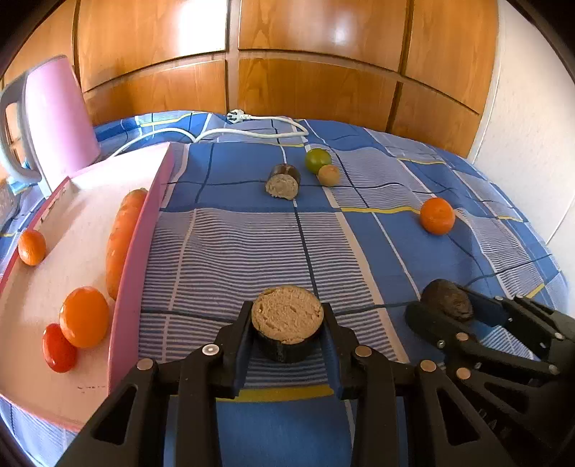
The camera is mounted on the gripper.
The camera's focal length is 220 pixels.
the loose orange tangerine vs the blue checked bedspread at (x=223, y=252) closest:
the blue checked bedspread
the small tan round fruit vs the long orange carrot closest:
the long orange carrot
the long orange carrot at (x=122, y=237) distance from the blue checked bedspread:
8 cm
